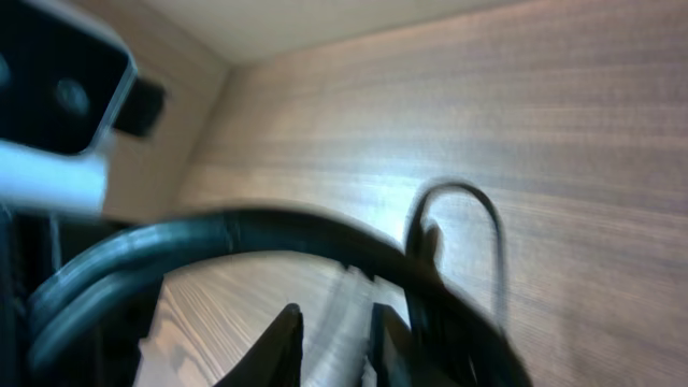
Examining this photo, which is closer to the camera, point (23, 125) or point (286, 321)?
point (286, 321)

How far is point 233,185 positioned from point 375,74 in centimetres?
35.2

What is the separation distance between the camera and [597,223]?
0.29m

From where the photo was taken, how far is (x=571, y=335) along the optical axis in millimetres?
273

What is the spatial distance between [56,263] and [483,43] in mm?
461

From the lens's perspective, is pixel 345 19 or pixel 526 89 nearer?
pixel 526 89

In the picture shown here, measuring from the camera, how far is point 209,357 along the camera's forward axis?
55.8 centimetres

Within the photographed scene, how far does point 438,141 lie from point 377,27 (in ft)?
0.83

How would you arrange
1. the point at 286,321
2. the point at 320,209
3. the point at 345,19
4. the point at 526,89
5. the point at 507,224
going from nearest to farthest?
the point at 286,321
the point at 507,224
the point at 526,89
the point at 320,209
the point at 345,19

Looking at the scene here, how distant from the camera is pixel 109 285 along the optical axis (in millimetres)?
66

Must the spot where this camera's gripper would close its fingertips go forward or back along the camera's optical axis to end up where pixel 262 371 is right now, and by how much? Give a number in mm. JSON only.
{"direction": "back", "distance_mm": 36}

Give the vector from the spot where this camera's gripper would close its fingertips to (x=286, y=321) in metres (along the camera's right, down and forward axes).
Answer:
(-0.012, -0.005, -0.016)

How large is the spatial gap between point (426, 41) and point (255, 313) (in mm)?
466

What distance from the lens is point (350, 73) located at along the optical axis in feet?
1.88

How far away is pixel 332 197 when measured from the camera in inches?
19.74

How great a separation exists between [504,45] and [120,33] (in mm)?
761

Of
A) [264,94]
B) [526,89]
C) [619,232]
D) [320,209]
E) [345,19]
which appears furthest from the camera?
[264,94]

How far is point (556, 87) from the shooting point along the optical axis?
0.35 m

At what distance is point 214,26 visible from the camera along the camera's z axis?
756mm

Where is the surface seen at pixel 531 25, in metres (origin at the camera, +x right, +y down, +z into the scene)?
(0.216, -0.189, 0.389)

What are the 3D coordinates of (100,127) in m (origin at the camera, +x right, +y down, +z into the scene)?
(-0.081, -0.022, 0.117)

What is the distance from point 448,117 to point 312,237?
1.253 feet

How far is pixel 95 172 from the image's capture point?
12.3cm

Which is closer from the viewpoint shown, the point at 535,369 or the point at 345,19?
the point at 535,369

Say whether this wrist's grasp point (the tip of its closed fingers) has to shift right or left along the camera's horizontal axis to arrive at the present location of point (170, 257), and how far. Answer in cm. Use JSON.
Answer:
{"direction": "left", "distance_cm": 3.1}

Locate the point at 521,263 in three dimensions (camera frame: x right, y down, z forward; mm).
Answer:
(164, 64, 313)

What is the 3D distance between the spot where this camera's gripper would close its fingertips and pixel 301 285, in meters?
0.40
